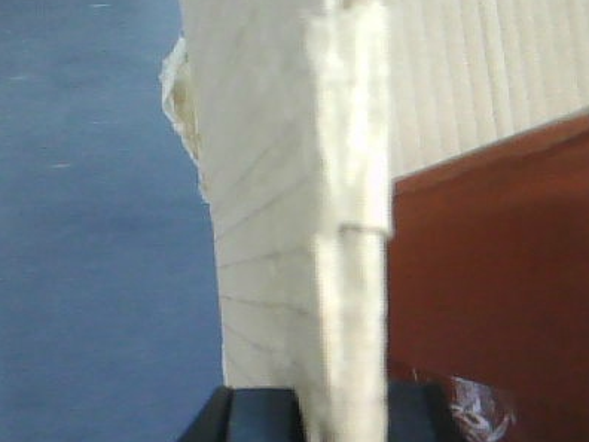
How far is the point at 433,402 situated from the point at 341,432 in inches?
0.86

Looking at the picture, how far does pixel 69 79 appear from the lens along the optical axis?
2.363ft

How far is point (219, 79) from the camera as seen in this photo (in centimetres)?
15.0

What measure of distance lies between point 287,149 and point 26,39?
0.714 m

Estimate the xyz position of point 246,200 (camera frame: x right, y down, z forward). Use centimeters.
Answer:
(-0.9, -0.4, 13.4)

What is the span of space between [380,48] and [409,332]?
0.136 meters

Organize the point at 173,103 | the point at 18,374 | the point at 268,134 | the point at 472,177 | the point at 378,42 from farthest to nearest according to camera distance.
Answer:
the point at 18,374
the point at 173,103
the point at 472,177
the point at 268,134
the point at 378,42

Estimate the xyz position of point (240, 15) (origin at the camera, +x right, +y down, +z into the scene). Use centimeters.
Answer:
(-0.9, -3.5, 12.4)

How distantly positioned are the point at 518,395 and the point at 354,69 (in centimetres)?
10.1

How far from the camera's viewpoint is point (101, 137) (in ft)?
2.241

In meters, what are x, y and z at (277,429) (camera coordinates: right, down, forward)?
(-0.002, 0.026, 0.092)

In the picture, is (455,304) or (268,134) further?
(455,304)

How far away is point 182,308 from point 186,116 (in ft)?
1.268

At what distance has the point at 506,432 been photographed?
0.544 ft

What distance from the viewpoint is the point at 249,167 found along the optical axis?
128 millimetres

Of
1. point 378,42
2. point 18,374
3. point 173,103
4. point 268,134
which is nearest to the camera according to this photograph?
point 378,42

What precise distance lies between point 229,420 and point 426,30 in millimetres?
224

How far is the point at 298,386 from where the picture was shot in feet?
0.320

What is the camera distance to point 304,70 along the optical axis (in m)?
0.088

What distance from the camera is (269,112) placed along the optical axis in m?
0.108

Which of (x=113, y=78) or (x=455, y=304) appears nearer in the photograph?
(x=455, y=304)

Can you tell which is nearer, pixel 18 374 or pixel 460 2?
pixel 460 2

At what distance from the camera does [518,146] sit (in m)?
0.137
